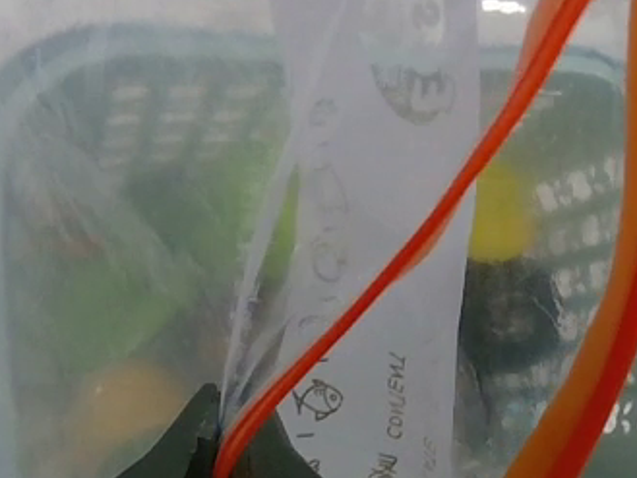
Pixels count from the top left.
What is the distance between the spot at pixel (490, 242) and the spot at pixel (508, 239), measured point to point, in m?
0.010 meters
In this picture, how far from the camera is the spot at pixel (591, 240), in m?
0.371 meters
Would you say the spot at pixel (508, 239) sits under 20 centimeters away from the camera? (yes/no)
No
